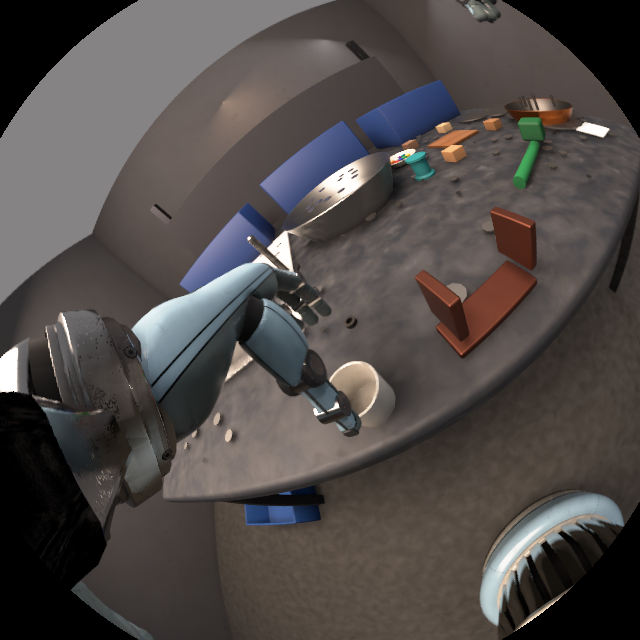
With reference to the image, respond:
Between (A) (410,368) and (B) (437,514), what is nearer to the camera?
(A) (410,368)

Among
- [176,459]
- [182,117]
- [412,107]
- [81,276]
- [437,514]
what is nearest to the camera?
[176,459]

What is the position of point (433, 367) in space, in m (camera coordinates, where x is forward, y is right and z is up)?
(0.208, 0.119, -0.050)

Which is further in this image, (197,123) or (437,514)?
(197,123)

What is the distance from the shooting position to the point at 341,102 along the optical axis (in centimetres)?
85.7

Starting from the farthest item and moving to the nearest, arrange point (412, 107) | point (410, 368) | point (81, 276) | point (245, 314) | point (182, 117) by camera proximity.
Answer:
point (81, 276)
point (182, 117)
point (412, 107)
point (410, 368)
point (245, 314)

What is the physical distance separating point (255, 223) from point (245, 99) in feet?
5.218

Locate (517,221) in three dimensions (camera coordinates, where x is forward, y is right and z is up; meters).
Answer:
(0.124, 0.172, 0.086)

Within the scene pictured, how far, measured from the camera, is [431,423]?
0.179 m

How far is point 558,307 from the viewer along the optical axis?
0.430ft

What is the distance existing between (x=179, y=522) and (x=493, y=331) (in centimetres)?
199.0

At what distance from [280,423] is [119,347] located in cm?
30.1

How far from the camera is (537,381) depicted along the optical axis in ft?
1.767

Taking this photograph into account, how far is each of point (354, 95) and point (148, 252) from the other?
2397 millimetres

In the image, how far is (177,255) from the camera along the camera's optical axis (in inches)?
77.19

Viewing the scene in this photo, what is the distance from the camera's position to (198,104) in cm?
108.5

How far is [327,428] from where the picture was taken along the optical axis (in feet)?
0.817

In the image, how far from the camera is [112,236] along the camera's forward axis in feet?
5.194

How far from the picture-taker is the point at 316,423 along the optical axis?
264mm

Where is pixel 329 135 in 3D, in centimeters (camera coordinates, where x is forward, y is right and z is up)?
(68.6, 3.9, 75.5)

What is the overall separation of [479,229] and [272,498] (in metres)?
1.008

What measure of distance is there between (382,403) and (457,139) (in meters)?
0.783

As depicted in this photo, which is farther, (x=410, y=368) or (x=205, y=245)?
(x=205, y=245)
